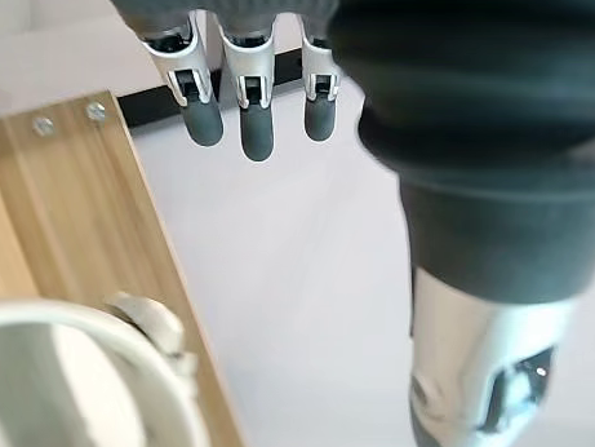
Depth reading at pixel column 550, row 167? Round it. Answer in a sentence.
It's about 0.05 m away.
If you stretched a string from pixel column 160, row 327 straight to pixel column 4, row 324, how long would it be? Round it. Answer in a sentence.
I'd say 0.04 m.
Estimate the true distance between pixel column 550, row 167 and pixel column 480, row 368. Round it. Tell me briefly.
roughly 0.04 m
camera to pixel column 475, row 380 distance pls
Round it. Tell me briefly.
0.07 m, roughly.
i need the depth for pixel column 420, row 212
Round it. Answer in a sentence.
Pixel column 420, row 212 sits about 0.06 m away.
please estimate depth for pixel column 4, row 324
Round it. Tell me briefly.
Somewhere near 0.09 m.
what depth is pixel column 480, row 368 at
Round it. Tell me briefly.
Around 0.07 m.
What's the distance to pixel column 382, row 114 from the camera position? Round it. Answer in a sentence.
It's 0.06 m away.
